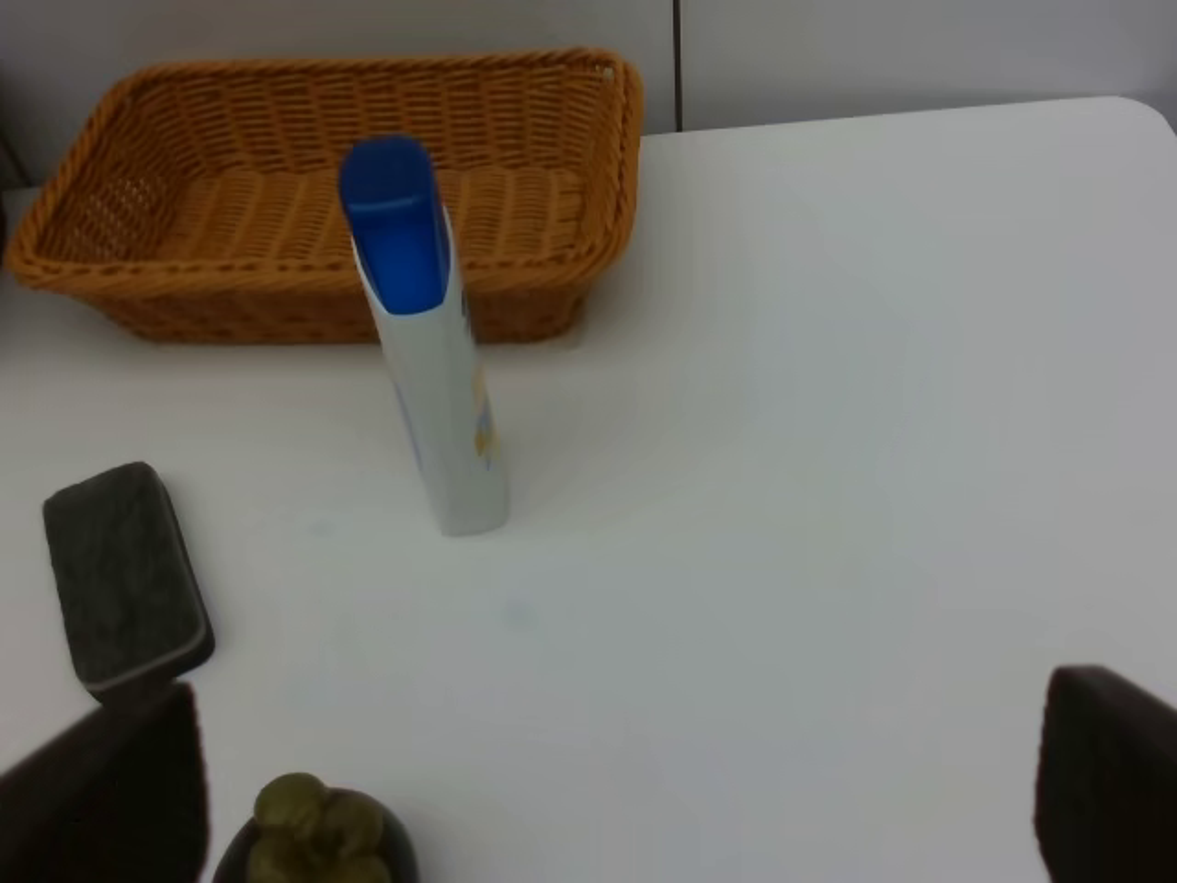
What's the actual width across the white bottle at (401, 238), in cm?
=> 3.1 cm
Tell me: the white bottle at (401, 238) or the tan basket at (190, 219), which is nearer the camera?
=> the white bottle
